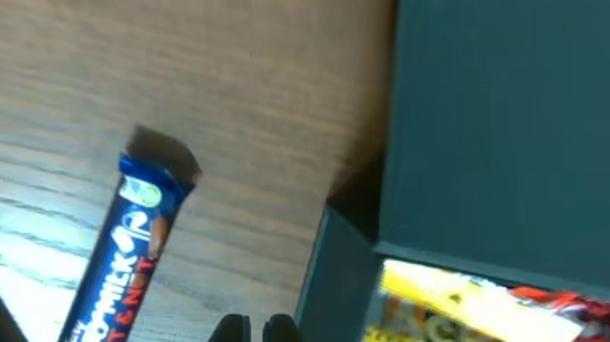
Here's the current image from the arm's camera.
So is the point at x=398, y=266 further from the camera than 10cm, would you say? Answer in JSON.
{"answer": true}
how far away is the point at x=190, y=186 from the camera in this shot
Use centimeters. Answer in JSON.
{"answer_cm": 25.5}
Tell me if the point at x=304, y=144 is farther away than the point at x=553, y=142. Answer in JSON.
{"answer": true}
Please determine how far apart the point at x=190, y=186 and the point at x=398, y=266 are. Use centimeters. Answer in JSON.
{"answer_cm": 10.8}
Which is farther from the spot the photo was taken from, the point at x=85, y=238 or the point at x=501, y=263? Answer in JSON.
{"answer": "point at x=85, y=238"}
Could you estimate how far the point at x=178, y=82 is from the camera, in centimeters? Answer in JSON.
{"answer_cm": 25.6}
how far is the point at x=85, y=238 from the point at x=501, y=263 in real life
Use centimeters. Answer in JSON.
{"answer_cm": 19.2}
